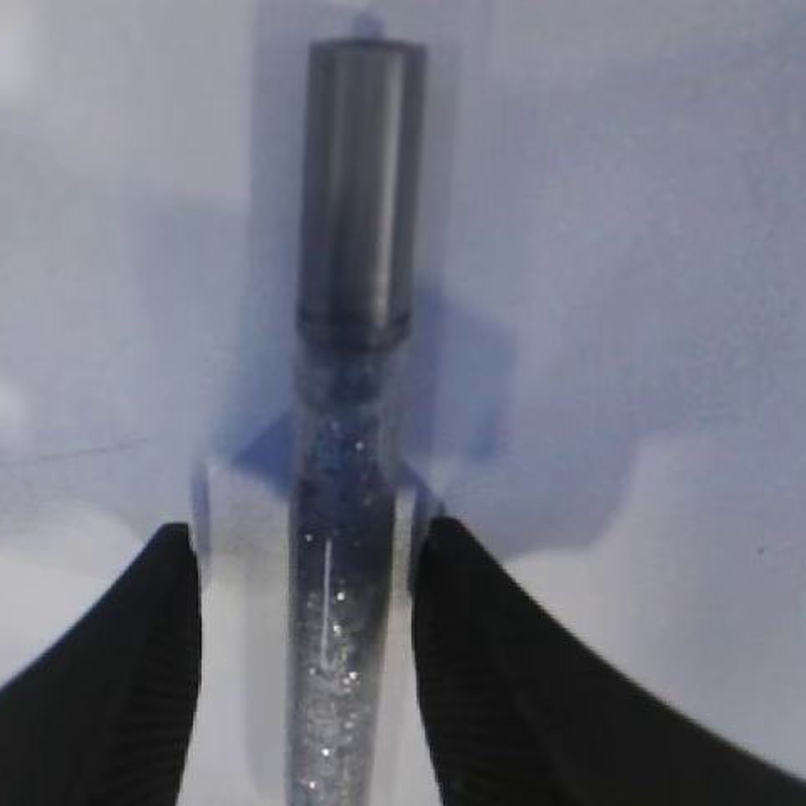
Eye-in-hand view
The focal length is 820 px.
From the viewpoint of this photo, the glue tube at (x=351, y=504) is 0.109 meters away.
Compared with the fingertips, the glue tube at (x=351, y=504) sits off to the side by 0.006 meters right.
